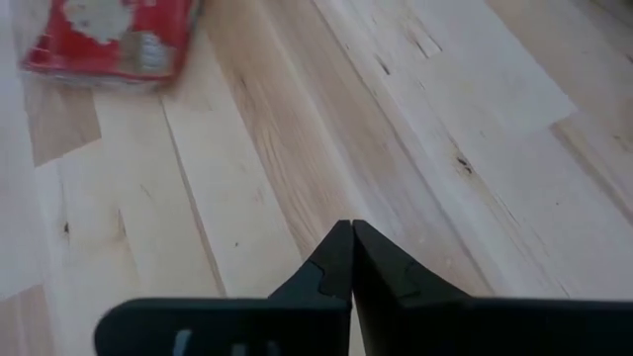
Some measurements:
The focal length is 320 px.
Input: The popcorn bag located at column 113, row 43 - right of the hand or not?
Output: No
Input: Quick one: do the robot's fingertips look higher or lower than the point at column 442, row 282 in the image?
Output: Higher
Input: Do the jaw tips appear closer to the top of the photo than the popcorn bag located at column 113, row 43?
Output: No
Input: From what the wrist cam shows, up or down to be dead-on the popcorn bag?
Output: Up
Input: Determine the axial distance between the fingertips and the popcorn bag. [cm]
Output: About 13.3 centimetres
